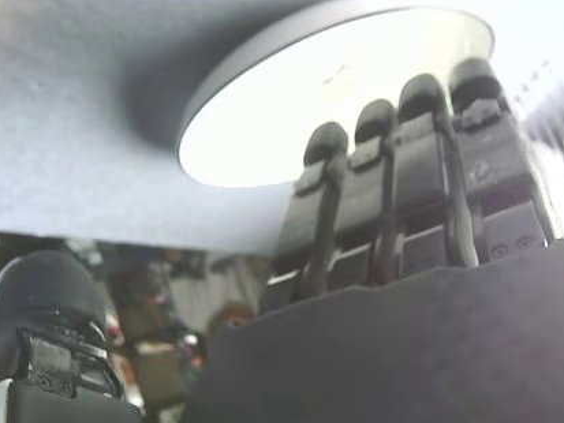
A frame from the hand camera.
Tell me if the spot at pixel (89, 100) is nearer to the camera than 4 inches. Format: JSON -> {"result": false}
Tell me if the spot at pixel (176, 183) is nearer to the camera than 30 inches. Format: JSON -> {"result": true}
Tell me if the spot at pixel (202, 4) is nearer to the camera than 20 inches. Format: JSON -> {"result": true}
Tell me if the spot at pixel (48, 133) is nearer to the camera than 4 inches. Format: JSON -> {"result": false}
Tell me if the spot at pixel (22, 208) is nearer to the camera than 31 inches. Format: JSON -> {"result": true}
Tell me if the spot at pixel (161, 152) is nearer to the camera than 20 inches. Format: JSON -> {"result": true}
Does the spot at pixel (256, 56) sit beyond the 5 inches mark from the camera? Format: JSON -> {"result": true}
